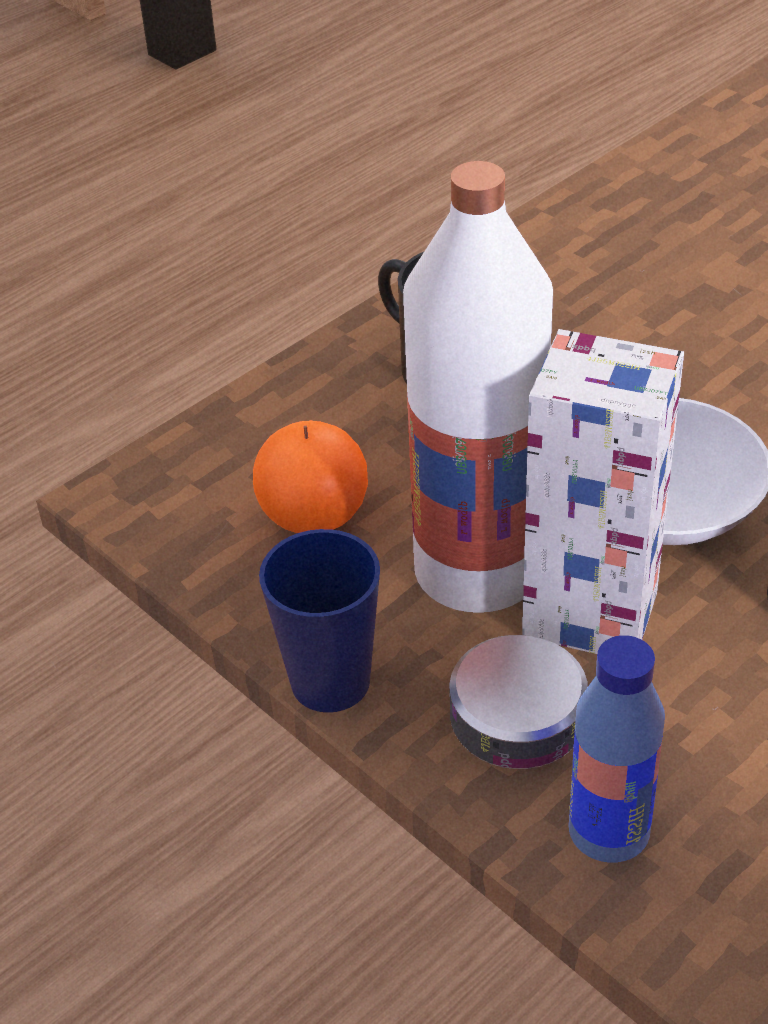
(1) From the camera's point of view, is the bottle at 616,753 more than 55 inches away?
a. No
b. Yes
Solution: a
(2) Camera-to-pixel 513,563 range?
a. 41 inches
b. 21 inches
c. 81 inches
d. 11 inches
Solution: a
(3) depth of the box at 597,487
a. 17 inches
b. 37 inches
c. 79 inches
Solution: b
